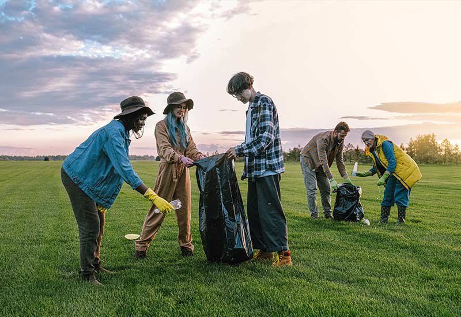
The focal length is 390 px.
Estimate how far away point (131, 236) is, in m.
5.88
